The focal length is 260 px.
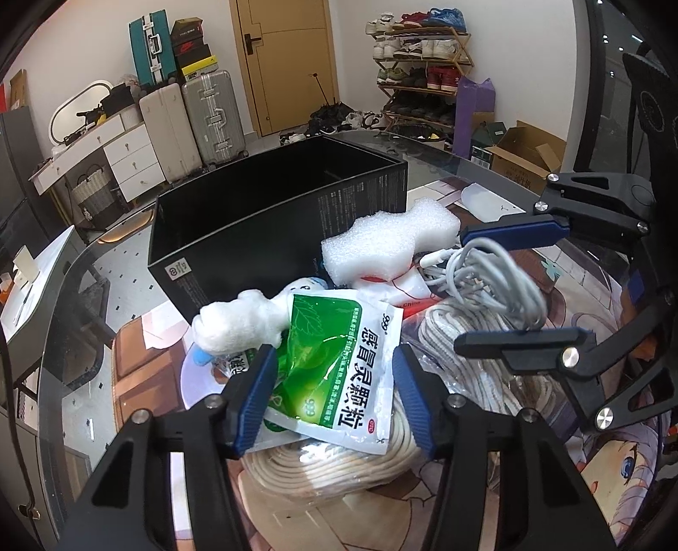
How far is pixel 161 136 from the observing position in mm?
1272

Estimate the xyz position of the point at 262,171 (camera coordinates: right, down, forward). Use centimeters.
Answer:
(-7.3, -9.9, 22.7)

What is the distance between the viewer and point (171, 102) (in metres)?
1.16

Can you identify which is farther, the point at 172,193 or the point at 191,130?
the point at 191,130

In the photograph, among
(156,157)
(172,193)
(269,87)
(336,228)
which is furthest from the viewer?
(269,87)

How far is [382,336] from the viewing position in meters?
0.13

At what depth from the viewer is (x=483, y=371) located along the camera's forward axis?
10.9 centimetres

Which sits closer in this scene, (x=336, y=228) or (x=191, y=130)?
(x=336, y=228)

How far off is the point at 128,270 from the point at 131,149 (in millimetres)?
947

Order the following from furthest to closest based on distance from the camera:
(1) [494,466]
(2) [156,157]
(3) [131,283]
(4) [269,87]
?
(4) [269,87], (2) [156,157], (3) [131,283], (1) [494,466]

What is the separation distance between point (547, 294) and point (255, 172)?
0.916ft

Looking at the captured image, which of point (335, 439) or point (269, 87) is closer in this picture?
point (335, 439)

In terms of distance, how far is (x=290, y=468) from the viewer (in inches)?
3.55

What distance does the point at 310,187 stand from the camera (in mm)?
265

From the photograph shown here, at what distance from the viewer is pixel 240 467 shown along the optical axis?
0.10 m

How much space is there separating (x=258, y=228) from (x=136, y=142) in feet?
6.18

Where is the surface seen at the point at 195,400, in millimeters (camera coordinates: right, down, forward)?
(-89, 77, 132)

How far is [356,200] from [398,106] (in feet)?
5.94

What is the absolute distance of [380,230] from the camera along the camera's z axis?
0.16 metres

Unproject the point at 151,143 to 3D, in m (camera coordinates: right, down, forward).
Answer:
(-1.252, -0.897, 1.261)

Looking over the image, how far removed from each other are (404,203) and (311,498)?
196 millimetres

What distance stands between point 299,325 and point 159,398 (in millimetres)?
116

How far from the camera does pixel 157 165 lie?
1.38m
